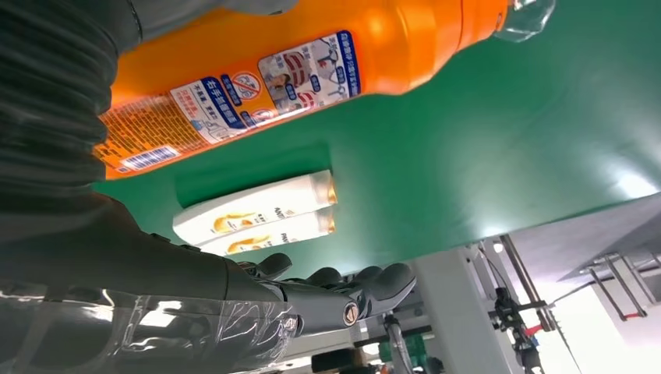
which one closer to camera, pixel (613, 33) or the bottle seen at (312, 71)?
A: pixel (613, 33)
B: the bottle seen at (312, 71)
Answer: B
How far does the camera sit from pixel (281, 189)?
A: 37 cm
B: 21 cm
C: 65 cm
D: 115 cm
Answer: A
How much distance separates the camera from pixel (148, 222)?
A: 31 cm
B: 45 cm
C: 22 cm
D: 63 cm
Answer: B
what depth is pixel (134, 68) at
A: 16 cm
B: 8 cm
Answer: A
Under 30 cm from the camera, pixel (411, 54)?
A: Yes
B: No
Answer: A
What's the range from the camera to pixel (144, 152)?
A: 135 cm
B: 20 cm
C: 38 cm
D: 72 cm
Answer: B
